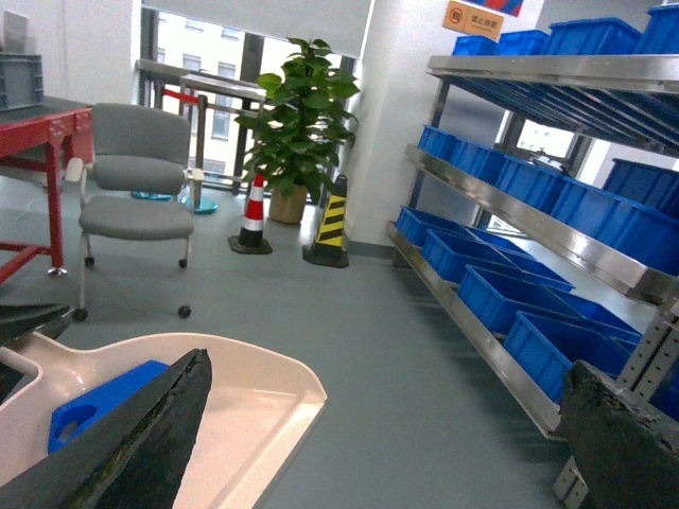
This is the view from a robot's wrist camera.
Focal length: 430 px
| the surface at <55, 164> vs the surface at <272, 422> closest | The surface at <272, 422>. |
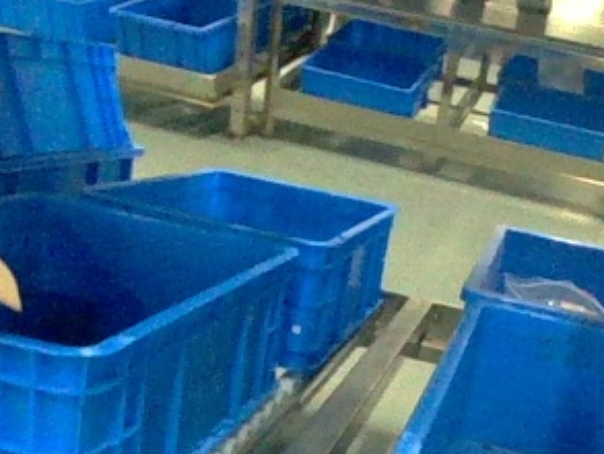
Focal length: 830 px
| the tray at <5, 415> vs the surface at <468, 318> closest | The tray at <5, 415>. |
